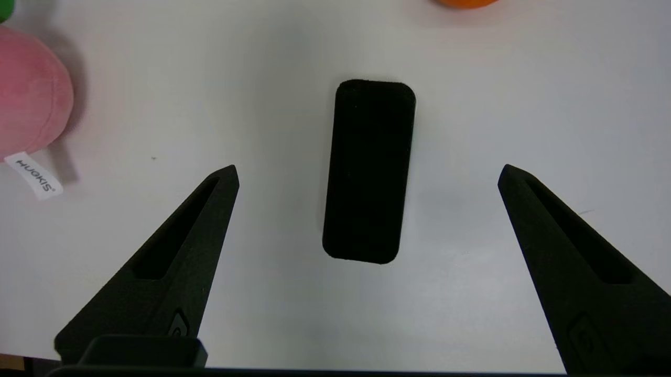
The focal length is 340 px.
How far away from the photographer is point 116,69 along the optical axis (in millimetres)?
295

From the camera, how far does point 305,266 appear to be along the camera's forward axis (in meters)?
0.282

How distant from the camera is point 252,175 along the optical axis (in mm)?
283

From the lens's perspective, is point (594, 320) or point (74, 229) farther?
point (74, 229)

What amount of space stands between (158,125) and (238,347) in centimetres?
20.7

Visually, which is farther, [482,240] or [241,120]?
[241,120]

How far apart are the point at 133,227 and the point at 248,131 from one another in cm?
14.0

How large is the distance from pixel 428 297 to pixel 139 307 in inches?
9.29

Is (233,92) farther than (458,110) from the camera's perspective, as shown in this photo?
Yes

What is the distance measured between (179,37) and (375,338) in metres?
0.298

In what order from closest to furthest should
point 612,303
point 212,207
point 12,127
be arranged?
point 612,303 → point 212,207 → point 12,127

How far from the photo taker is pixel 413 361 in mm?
273

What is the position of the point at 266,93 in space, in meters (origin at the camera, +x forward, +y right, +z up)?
(0.275, -0.058, 0.079)

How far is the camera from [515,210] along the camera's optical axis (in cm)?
10.5

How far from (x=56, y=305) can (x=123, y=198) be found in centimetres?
13.5

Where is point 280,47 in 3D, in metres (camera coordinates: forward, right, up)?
(0.270, -0.046, 0.114)

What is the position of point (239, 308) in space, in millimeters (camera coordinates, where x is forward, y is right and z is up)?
(295, -86, -103)

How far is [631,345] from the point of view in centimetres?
6.1

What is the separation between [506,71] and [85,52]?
352 millimetres

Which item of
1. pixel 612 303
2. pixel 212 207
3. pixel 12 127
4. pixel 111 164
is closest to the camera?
pixel 612 303

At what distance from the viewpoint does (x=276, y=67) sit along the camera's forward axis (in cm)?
27.2

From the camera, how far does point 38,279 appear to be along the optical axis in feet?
1.080

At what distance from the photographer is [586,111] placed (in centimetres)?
23.9
